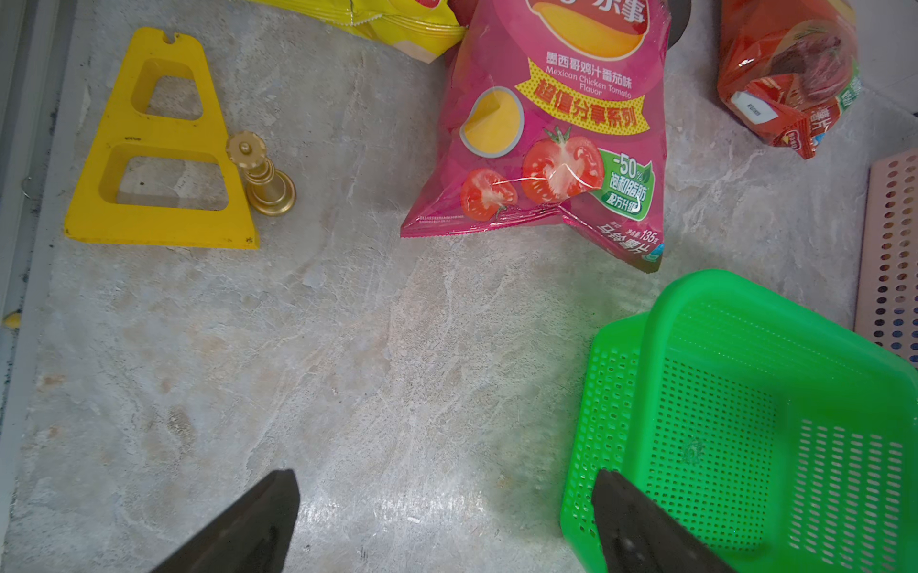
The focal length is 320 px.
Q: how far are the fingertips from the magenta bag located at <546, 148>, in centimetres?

18.1

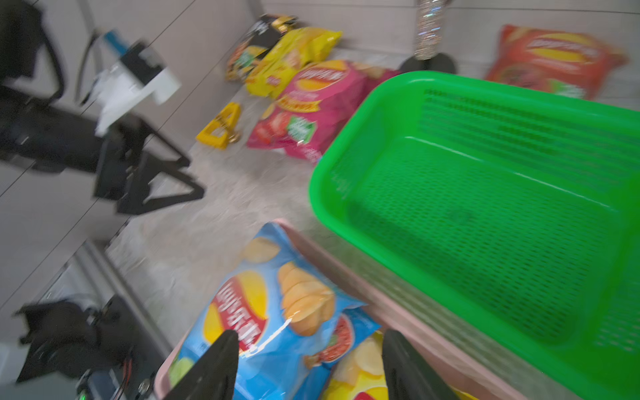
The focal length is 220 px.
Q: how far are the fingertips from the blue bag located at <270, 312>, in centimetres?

12.4

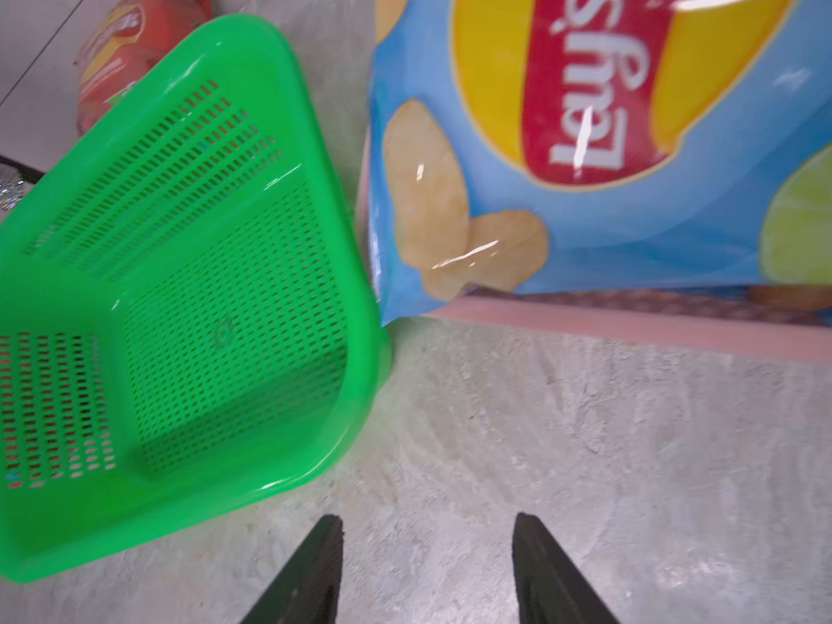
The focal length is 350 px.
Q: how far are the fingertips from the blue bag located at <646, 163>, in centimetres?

11.2

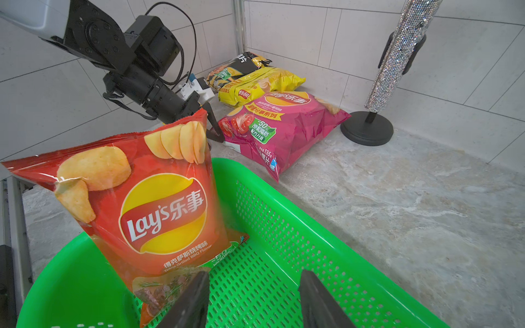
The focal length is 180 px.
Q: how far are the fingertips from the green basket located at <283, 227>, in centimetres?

13.5

